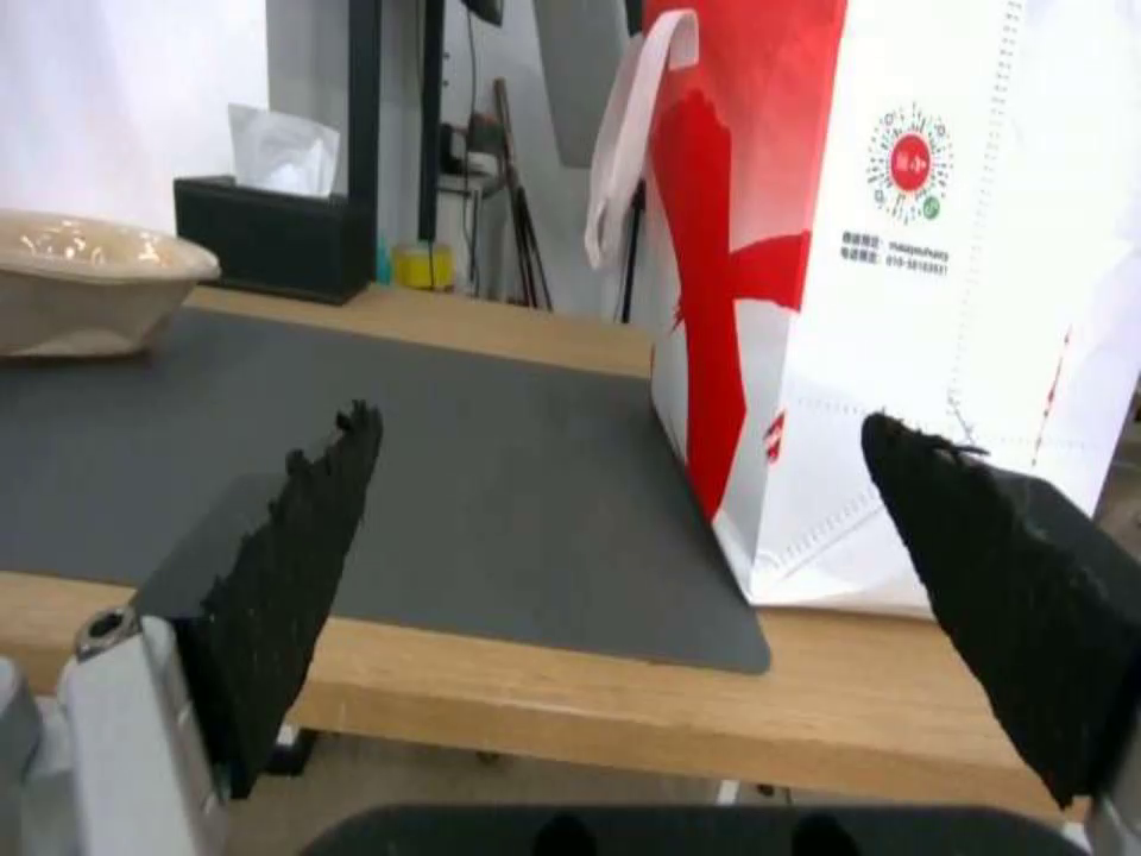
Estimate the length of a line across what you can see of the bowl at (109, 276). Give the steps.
True size: about 11.8 cm
Opposite edges: (109, 221), (109, 356)
Apparent size = 356 - 221 = 135 px
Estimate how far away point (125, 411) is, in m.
0.450
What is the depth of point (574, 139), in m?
2.017
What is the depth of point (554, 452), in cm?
50.9
